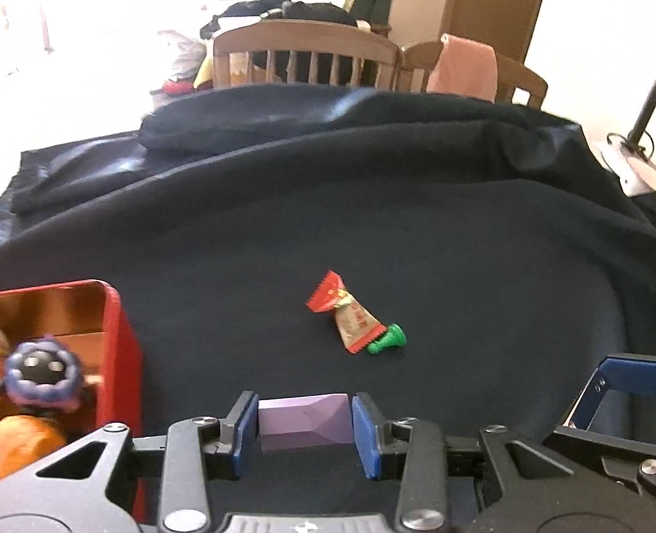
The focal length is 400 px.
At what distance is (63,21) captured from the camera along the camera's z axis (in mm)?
3040

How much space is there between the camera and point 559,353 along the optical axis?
0.290 meters

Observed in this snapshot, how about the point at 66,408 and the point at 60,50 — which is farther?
the point at 60,50

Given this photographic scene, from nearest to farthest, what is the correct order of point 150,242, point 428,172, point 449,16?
point 150,242 < point 428,172 < point 449,16

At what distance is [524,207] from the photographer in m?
0.409

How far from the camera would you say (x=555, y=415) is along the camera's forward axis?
0.246 m

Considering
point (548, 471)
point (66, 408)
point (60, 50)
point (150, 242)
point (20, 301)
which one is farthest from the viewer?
point (60, 50)

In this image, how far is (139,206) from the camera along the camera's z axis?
305 mm

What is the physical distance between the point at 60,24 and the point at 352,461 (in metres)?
4.866

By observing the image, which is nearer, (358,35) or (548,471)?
(548,471)

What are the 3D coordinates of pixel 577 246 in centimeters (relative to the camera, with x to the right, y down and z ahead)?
(27.3, -2.8, 38.4)

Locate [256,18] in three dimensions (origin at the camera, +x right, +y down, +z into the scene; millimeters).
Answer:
(-301, -1134, 1572)

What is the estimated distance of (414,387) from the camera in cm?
25.9

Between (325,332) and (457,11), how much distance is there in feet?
7.316

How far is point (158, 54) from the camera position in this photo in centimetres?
247.1

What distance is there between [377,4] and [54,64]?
3.286 metres

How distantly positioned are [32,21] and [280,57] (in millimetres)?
4089

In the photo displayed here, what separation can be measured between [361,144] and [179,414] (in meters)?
0.284

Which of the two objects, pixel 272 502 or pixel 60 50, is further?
pixel 60 50

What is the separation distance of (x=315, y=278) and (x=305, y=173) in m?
0.104

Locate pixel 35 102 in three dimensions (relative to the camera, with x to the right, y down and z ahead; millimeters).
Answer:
(-2235, -1358, 2365)

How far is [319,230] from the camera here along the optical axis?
1.142ft

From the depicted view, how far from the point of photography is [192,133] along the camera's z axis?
40.0 centimetres
